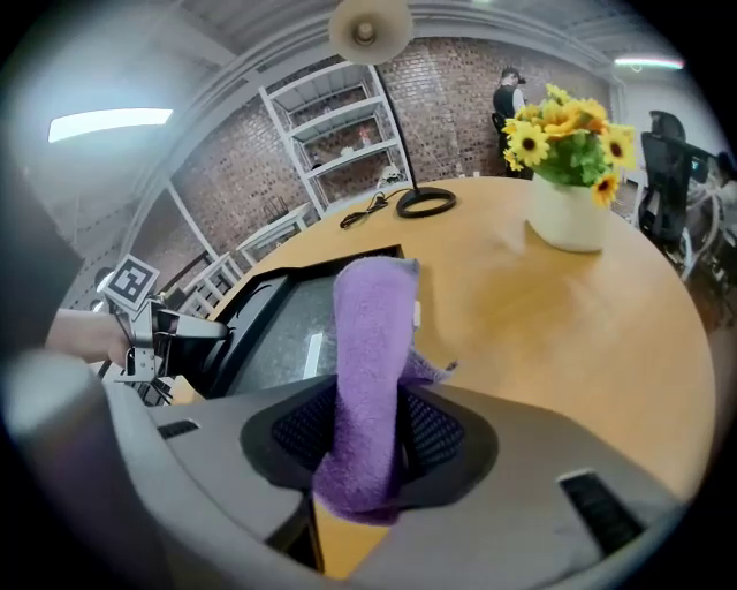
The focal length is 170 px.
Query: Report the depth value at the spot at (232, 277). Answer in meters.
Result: 2.517 m
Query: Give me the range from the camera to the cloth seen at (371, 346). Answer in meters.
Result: 0.086 m
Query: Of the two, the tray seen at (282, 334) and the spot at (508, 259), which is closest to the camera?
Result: the spot at (508, 259)
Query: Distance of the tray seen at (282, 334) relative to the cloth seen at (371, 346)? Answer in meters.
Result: 0.163 m
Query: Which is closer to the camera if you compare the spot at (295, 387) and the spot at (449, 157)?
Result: the spot at (295, 387)
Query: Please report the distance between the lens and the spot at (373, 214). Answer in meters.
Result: 0.467 m
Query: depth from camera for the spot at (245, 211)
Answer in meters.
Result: 2.093 m
